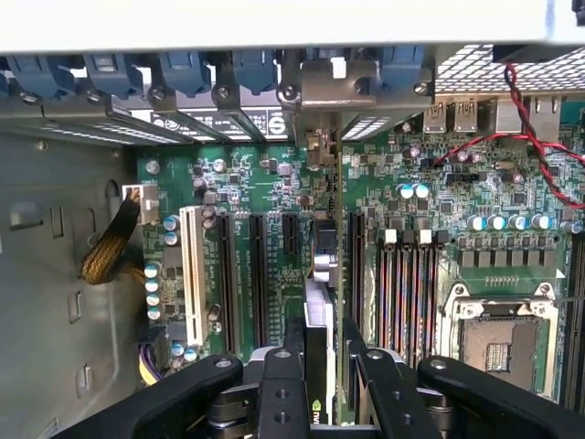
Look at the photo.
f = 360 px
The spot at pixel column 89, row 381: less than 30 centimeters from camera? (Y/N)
Y
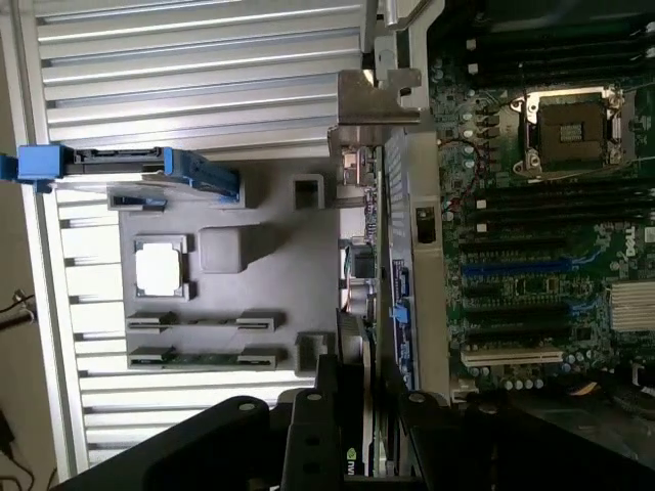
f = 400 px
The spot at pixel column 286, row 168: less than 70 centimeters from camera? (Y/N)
Y
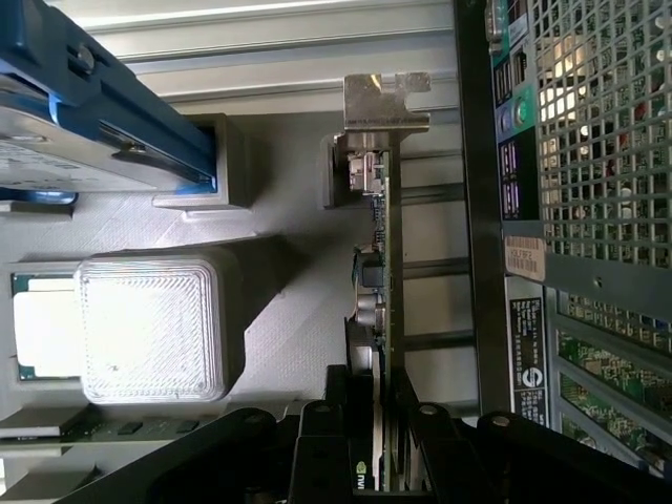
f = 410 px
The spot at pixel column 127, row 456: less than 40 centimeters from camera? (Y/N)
Y
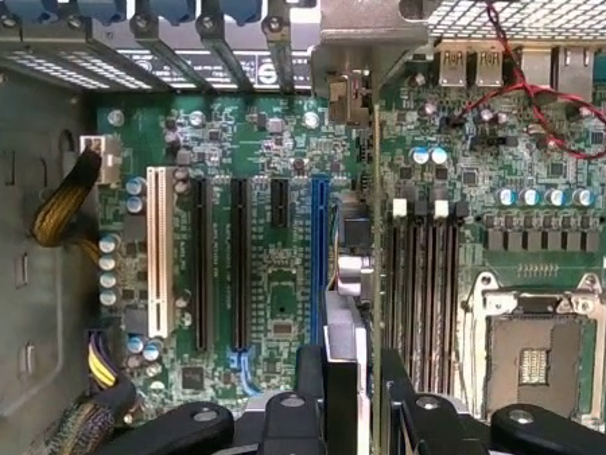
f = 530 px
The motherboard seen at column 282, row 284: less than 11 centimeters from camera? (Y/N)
N
